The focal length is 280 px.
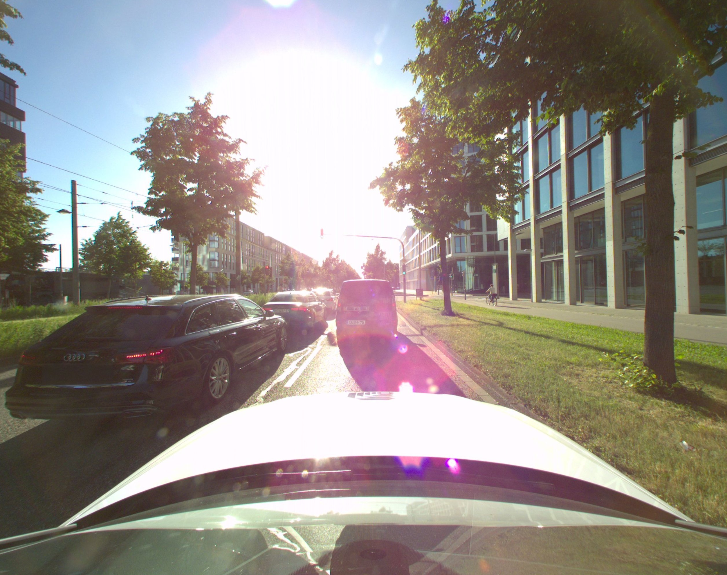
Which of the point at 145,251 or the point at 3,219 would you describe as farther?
the point at 145,251

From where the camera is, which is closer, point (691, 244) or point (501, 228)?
point (691, 244)

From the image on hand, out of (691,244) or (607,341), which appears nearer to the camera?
(607,341)

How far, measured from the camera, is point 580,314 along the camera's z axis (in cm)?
1423

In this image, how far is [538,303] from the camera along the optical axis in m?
22.3

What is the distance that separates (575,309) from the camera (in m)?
16.9

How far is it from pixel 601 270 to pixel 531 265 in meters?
5.07

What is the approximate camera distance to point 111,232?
3485cm

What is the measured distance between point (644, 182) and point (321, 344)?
22.4ft

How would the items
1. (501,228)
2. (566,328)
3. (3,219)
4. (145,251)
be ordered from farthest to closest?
(501,228), (145,251), (3,219), (566,328)

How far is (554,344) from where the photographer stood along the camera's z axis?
21.2 ft

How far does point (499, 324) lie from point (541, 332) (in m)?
2.07

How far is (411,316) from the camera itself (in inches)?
501

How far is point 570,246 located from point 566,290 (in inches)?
124

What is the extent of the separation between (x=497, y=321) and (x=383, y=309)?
5.73 m

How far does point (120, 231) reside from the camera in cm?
3467

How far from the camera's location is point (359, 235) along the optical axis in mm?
23672

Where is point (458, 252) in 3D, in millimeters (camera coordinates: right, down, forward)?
(16743, -6118, 48828)

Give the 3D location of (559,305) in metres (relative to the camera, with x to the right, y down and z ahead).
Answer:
(13.80, 1.25, 19.55)

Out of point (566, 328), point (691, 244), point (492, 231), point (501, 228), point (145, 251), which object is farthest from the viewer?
point (492, 231)

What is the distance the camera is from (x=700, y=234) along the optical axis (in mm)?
13552

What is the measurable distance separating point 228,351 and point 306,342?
4.01m

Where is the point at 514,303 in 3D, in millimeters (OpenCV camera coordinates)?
(12755, 1308, 23485)
